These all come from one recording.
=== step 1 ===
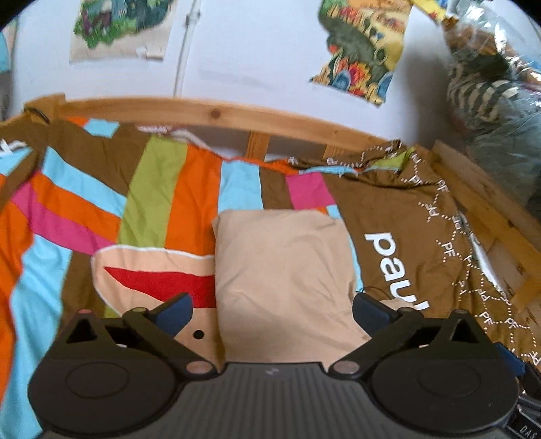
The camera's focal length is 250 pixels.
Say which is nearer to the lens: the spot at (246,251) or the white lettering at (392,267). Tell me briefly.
The spot at (246,251) is nearer the lens.
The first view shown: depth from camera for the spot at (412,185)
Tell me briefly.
0.520 metres or so.
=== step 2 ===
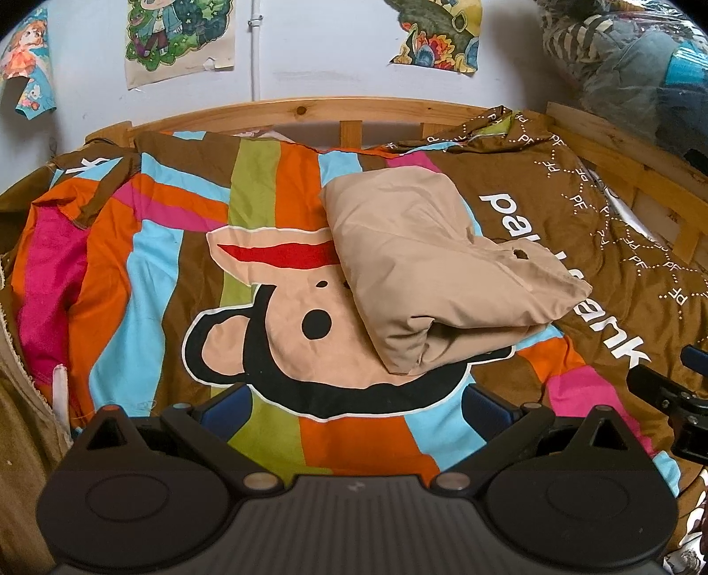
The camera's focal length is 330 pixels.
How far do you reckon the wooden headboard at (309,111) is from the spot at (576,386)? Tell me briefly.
Roughly 0.666 metres in a straight line.
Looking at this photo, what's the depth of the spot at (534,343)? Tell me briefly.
Around 0.337 metres.
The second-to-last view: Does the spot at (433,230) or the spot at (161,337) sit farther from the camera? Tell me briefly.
The spot at (433,230) is deeper.
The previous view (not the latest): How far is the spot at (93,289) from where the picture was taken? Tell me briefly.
It's 0.243 metres away.
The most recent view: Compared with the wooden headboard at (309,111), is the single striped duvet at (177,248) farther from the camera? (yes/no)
no
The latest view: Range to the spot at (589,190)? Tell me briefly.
About 0.511 metres from the camera.
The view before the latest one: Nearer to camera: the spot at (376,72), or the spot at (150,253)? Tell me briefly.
The spot at (150,253) is closer.
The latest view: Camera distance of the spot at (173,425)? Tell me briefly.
0.078 metres or so.
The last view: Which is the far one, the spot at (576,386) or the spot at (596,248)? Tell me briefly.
The spot at (596,248) is deeper.
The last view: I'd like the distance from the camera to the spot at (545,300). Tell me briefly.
Estimated at 0.305 metres.
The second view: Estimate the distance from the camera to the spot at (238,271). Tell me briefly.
Around 0.401 metres.
